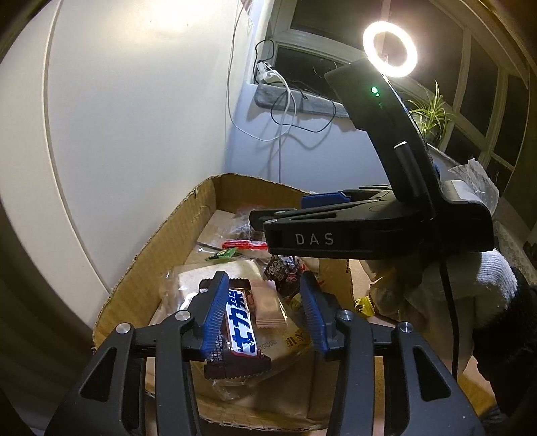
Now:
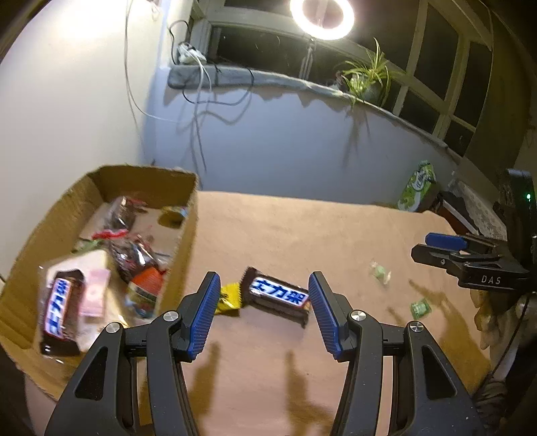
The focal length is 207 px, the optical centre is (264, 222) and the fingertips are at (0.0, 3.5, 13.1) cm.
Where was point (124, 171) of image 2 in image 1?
[247, 181]
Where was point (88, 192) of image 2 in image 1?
[208, 196]
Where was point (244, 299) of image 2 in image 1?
[372, 309]
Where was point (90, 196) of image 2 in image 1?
[209, 200]
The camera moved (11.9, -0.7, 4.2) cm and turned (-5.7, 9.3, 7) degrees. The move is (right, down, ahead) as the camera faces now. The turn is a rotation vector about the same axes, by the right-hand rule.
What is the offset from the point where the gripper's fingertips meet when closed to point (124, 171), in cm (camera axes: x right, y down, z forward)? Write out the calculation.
In image 1: (247, 181)
Lens distortion: too large to triangulate
Estimated depth ≈ 22.3 cm
Right of the camera ≈ -18.7 cm
Down from the camera ≈ -6.8 cm
From the fingertips = (right, down, depth) - fingertips = (-18.7, -6.8, 22.3) - (0.0, 3.5, 13.1) = (-18.7, -10.3, 9.2) cm
Would closing now pinch that exact spot? no
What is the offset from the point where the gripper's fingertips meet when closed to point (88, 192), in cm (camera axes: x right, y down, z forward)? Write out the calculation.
In image 1: (208, 196)
Lens distortion: too large to triangulate
Estimated depth ≈ 20.3 cm
Right of the camera ≈ -23.9 cm
Down from the camera ≈ -4.2 cm
From the fingertips = (right, down, depth) - fingertips = (-23.9, -4.2, 20.3) - (0.0, 3.5, 13.1) = (-23.9, -7.7, 7.2) cm
Would closing now pinch that exact spot? no
